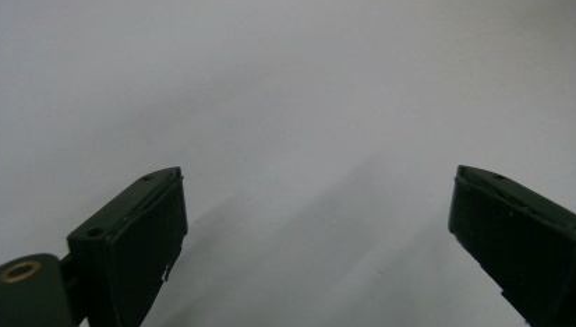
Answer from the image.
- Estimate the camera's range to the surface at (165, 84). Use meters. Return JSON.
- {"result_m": 0.149}
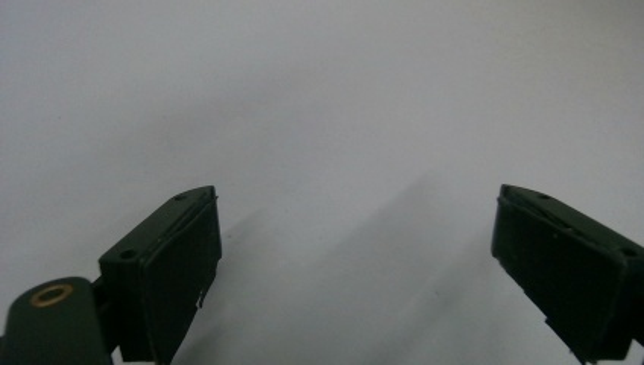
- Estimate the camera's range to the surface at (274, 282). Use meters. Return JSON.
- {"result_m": 0.110}
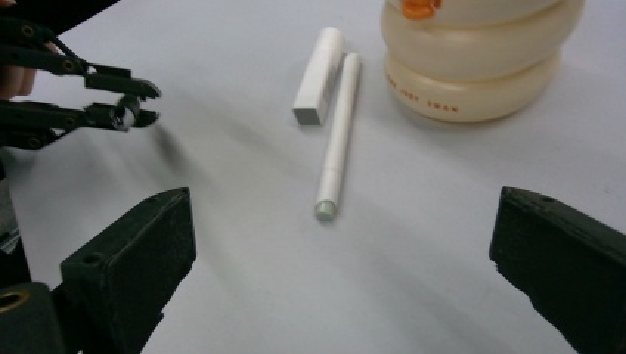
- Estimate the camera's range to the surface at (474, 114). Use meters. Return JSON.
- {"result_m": 0.185}
